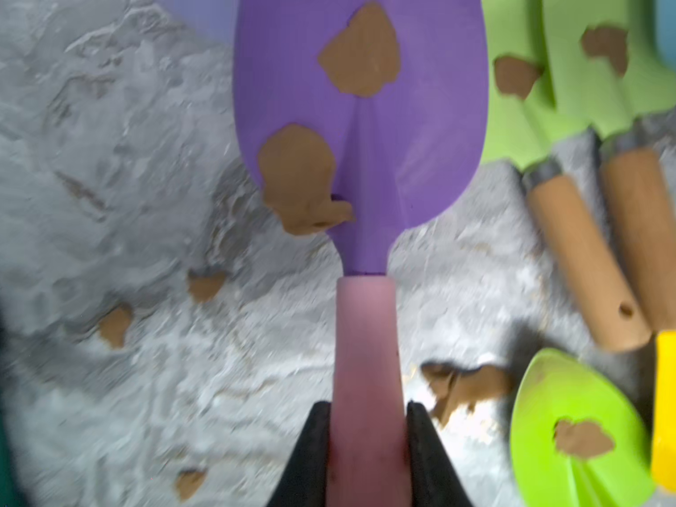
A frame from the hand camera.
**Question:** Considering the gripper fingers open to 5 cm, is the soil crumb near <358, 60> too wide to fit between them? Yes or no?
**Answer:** No.

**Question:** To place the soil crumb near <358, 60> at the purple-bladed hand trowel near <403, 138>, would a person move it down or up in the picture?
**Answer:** Down.

